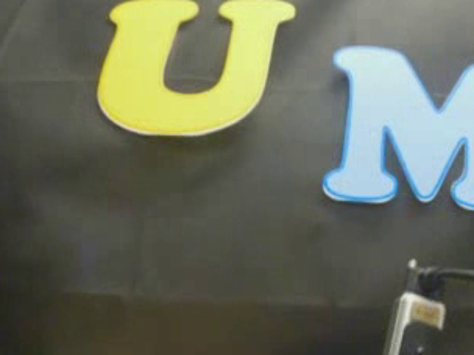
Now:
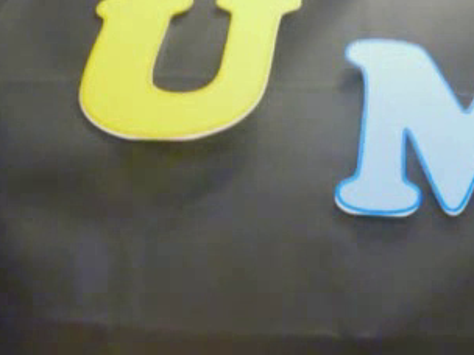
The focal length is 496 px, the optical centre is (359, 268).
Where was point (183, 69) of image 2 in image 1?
[190, 72]
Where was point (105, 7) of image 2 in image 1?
[117, 13]
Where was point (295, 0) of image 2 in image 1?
[290, 10]
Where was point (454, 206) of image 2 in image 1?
[426, 194]
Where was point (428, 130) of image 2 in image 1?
[405, 127]
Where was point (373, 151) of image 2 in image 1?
[356, 146]
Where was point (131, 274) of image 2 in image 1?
[145, 253]
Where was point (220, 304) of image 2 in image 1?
[222, 278]
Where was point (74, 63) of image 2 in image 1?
[90, 65]
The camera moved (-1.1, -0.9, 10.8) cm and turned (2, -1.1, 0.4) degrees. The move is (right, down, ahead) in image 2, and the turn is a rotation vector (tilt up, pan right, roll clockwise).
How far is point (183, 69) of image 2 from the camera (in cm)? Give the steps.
Same point in image 1: (190, 72)
Lens distortion: too large to triangulate
Estimated depth ≈ 67.8 cm
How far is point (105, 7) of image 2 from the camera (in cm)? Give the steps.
Same point in image 1: (117, 13)
Lens distortion: too large to triangulate
Estimated depth ≈ 66.6 cm
